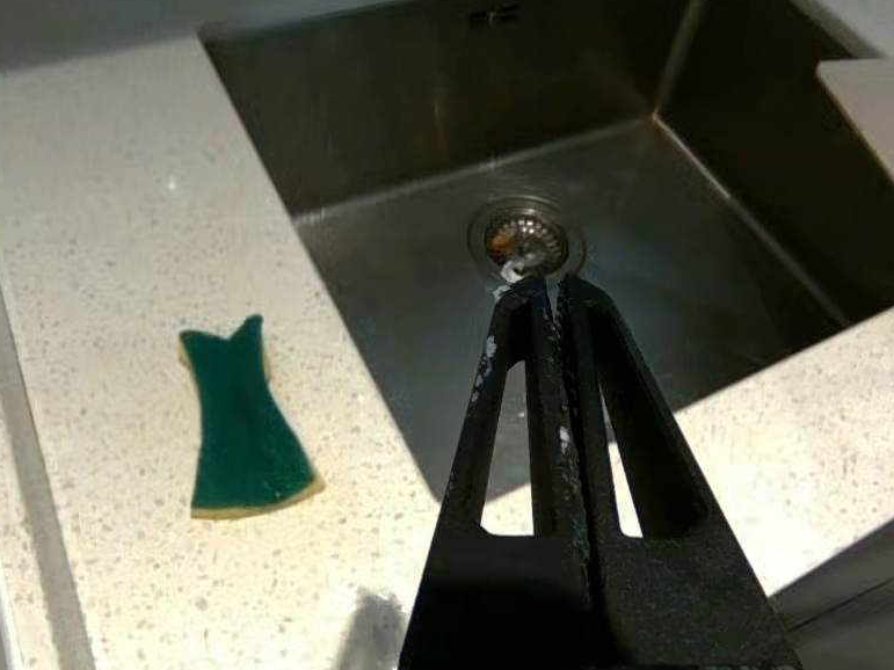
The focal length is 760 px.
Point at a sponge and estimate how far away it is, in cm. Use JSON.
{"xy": [257, 478], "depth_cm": 33.5}
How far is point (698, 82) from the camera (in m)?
0.820
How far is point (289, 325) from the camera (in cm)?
39.9
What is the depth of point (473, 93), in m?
0.712
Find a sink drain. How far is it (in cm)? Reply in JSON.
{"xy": [525, 242], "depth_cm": 75.8}
